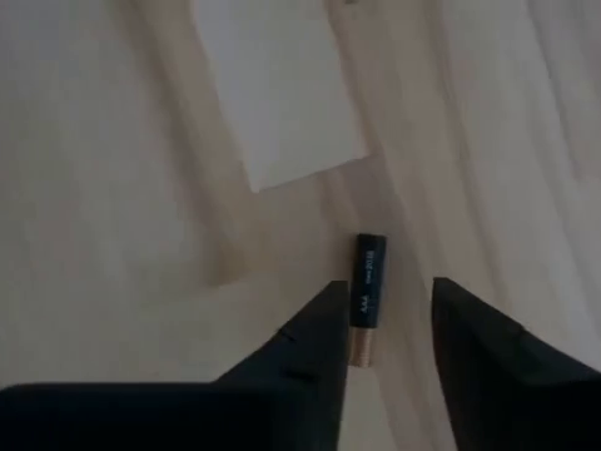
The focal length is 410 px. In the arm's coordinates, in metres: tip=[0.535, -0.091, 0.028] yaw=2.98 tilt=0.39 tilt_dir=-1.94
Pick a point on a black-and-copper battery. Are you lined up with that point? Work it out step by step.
Black-and-copper battery: pixel (371, 243)
Where the gripper would land: (369, 284)
Gap right in the picture ≈ 0.001 m
Gap up in the picture ≈ 0.014 m
Picture right, in the arm's axes = (cos(yaw), sin(yaw)) = (cos(2.98), sin(2.98)) = (-0.987, 0.161)
Picture up, in the arm's axes = (-sin(yaw), cos(yaw)) = (-0.161, -0.987)
Move = gap right × picture right + gap up × picture up = 0.001 × (-0.987, 0.161) + 0.014 × (-0.161, -0.987) = (-0.003, -0.014) m
Target = tip + move = (0.535, -0.091) + (-0.003, -0.014) = (0.532, -0.105) m
Length of the move = √((-0.003)² + (-0.014)²) = 0.014 m
Lined up (within 0.02 m)? 0.014 < 0.02, so yes
